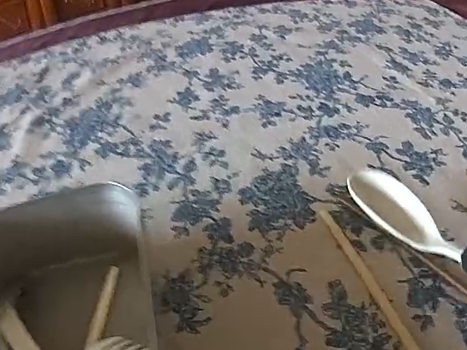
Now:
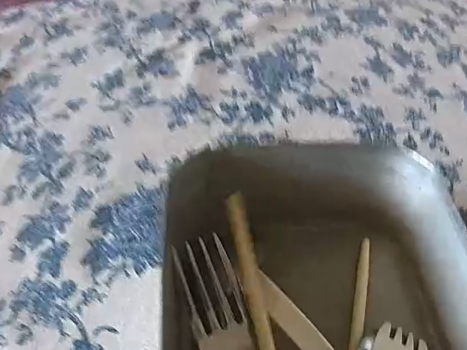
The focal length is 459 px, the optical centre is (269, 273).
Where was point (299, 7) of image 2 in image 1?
[133, 54]
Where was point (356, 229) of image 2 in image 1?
[115, 257]
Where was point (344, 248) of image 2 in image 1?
[98, 277]
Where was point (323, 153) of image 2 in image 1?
[59, 201]
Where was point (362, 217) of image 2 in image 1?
[119, 246]
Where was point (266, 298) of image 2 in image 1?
[9, 329]
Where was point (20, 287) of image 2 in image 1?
out of view
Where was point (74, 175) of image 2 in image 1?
out of view
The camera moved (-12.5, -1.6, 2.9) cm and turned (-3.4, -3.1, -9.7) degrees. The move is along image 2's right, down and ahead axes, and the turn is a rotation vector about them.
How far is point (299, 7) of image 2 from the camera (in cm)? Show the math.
Same point in image 1: (133, 54)
Lens distortion: too large to triangulate
Estimated depth ≈ 46.3 cm
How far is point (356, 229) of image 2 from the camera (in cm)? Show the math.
Same point in image 1: (115, 257)
Lens distortion: too large to triangulate
Estimated depth ≈ 24.2 cm
